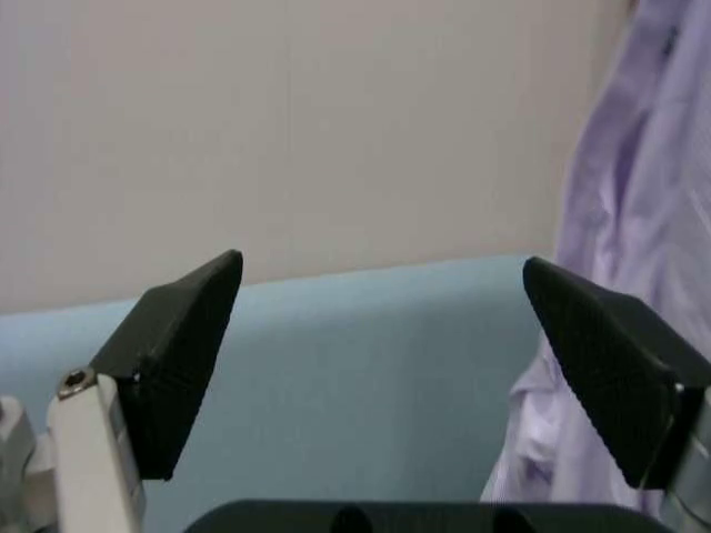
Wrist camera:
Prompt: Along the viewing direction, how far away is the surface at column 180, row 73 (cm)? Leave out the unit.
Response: 51.2

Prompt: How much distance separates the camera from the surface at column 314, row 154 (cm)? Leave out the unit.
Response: 60.3

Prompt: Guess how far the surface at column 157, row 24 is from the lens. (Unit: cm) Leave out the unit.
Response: 49.0

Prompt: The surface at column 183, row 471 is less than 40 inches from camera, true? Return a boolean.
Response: true

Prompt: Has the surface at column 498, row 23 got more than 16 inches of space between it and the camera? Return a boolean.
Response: true

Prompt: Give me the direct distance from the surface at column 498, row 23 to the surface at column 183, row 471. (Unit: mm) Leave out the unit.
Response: 788

